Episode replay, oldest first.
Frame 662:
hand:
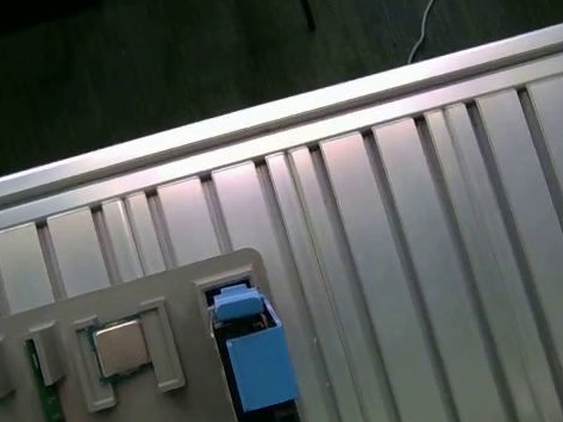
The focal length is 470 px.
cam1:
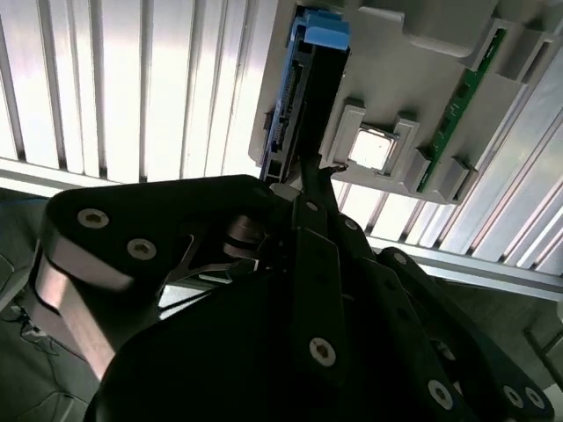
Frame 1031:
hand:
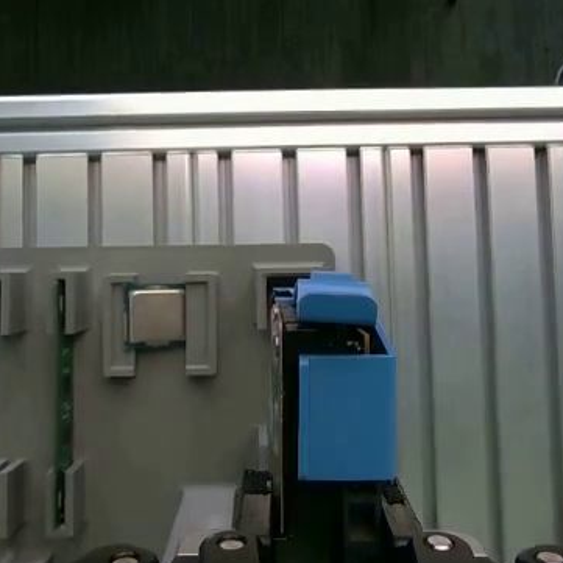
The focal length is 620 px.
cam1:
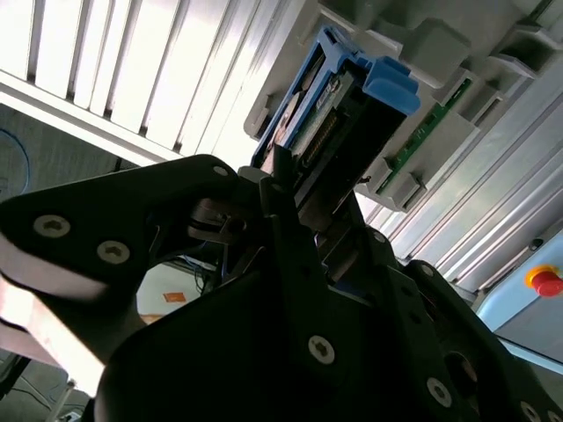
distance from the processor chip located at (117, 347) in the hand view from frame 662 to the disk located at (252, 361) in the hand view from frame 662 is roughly 16.2 centimeters
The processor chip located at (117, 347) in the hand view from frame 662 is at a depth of 30.4 centimeters.
